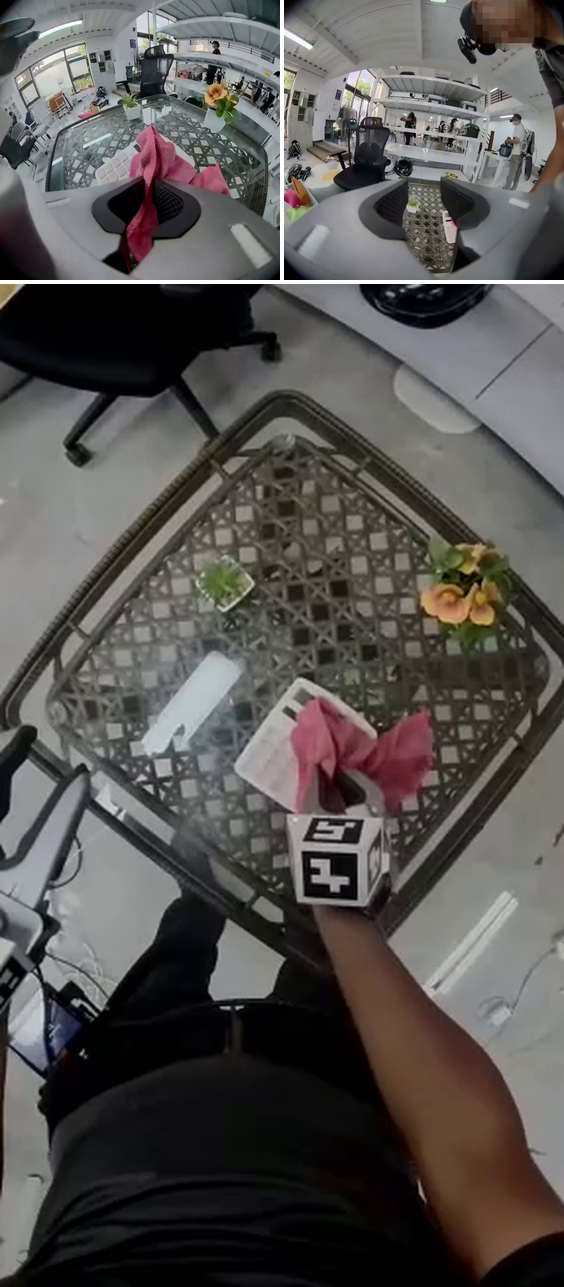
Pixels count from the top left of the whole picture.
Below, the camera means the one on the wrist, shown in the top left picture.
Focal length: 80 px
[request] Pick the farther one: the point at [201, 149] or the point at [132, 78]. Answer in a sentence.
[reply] The point at [132, 78] is further away.
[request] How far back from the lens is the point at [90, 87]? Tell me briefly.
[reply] Somewhere near 298cm.
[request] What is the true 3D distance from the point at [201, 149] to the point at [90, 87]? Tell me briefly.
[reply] About 430cm.
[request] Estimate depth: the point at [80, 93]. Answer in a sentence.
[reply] The point at [80, 93] sits about 284cm away.
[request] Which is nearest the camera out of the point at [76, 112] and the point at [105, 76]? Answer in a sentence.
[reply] The point at [76, 112] is closest.
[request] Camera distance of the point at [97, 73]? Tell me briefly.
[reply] 264cm or so.
